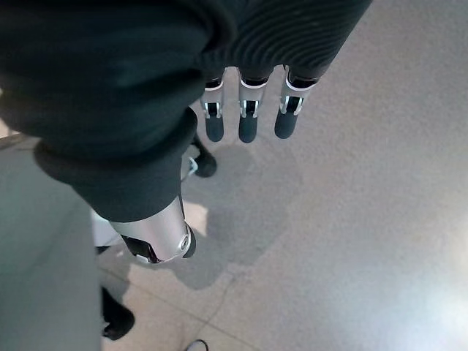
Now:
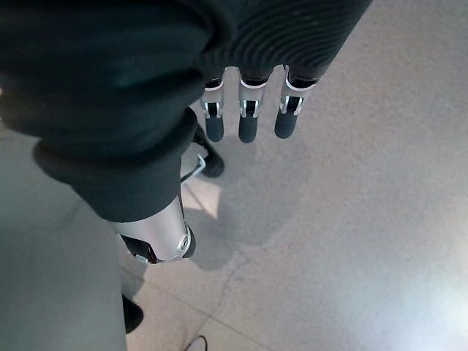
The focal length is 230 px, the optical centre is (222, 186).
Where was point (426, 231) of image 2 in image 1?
[419, 228]
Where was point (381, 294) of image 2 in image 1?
[376, 293]
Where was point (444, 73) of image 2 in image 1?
[433, 71]
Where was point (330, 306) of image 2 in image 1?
[326, 306]
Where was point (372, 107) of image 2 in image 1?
[363, 104]
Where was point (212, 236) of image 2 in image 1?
[205, 237]
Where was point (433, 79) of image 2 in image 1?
[422, 77]
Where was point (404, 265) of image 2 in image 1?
[398, 262]
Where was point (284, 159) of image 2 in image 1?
[278, 157]
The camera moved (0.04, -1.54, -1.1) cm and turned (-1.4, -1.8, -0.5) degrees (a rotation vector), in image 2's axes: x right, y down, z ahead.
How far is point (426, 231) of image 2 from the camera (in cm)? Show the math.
Same point in image 1: (419, 228)
Lens distortion: small
Without the rotation = (419, 228) rotated by (1.4, 1.8, 0.5) degrees = (431, 225)
Parallax in y = 225 - 231 = -6 px, too small to triangulate
Depth by eye ~ 52.3 cm
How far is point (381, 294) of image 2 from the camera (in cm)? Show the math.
Same point in image 1: (376, 293)
Lens distortion: small
Without the rotation = (376, 293) rotated by (1.4, 1.8, 0.5) degrees = (384, 290)
Parallax in y = 290 - 294 = -4 px, too small to triangulate
Depth by eye ~ 54.7 cm
